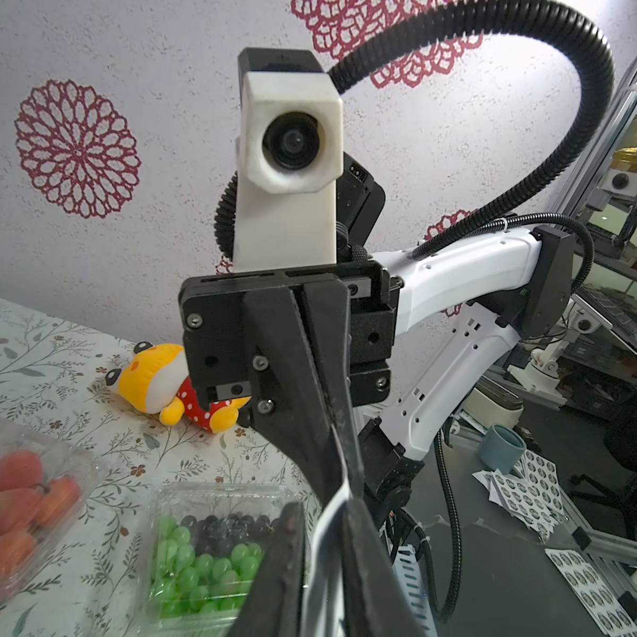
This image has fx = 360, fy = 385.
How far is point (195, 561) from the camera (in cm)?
35.1
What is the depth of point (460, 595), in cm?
47.5
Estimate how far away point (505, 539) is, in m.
0.594
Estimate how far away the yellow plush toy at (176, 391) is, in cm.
52.5
